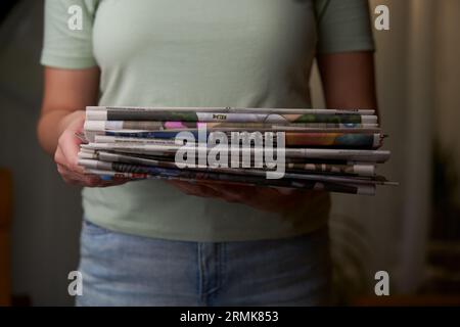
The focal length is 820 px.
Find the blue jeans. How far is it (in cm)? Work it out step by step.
Location: (201, 271)
Endpoints: (79, 269), (328, 273)
Apparent size = √((328 - 79)² + (273 - 269)²) = 249 px
Real size ≈ 37.1 cm
Depth = focal length × real size / apparent size = 820 × 37.1 / 249 = 122.2 cm
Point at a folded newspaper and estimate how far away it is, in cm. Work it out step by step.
Location: (238, 146)
Endpoints: (82, 137), (388, 152)
Apparent size = √((388 - 82)² + (152 - 137)²) = 306 px
Real size ≈ 34.9 cm
Depth = focal length × real size / apparent size = 820 × 34.9 / 306 = 93.5 cm
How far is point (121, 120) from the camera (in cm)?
94.0
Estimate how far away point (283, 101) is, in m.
1.121
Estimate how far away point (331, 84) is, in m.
1.206
